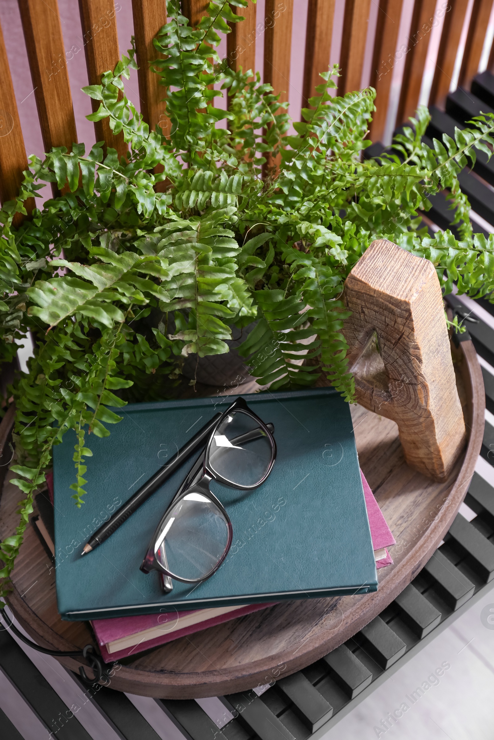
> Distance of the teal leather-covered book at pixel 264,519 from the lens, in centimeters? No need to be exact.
~63cm
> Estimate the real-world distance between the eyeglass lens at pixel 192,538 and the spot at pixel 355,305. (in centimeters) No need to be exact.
~18cm
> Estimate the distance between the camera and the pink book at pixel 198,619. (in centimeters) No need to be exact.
~62cm
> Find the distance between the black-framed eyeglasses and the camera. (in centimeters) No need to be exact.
~63cm
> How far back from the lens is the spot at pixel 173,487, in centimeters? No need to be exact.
~64cm
